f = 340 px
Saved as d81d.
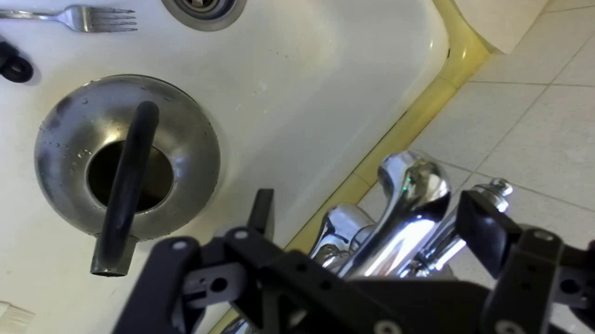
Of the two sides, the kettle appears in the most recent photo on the left.
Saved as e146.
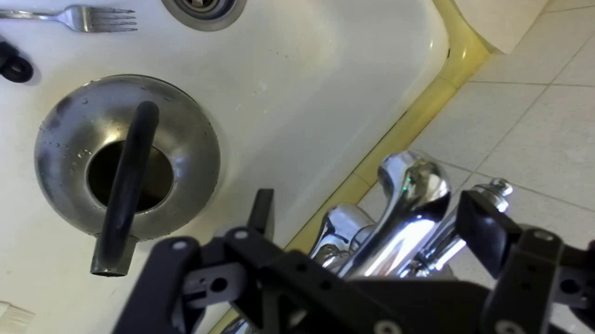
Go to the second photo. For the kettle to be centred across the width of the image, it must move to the right.
